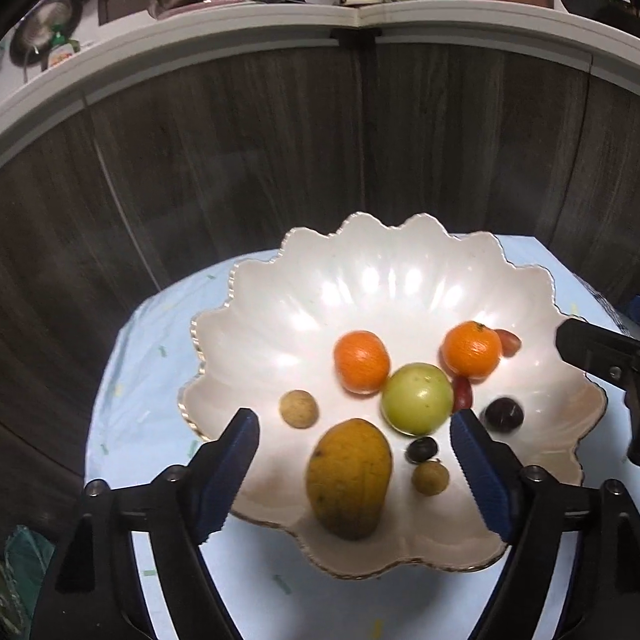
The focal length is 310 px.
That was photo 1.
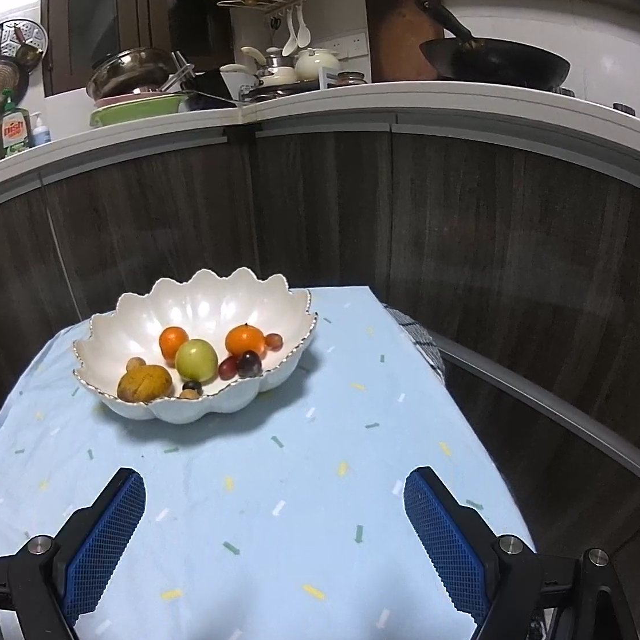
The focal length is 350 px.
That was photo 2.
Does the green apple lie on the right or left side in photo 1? right
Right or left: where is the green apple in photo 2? left
